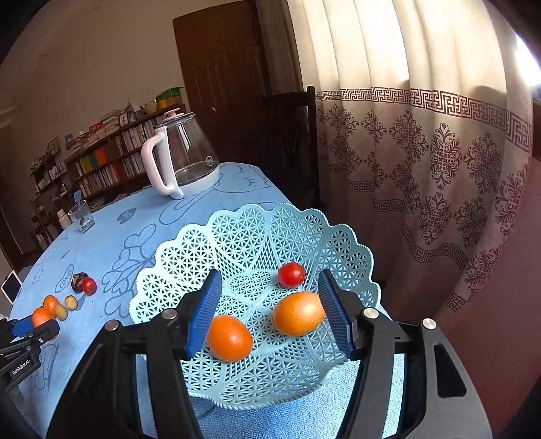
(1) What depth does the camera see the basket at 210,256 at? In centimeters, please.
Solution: 23.9 centimeters
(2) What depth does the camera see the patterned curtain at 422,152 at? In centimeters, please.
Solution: 40.0 centimeters
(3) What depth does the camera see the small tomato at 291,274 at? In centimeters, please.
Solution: 19.9 centimeters
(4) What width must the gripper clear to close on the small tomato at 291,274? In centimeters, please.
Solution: 2.8 centimeters
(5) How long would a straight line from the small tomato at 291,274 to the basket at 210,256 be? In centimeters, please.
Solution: 10.1 centimeters
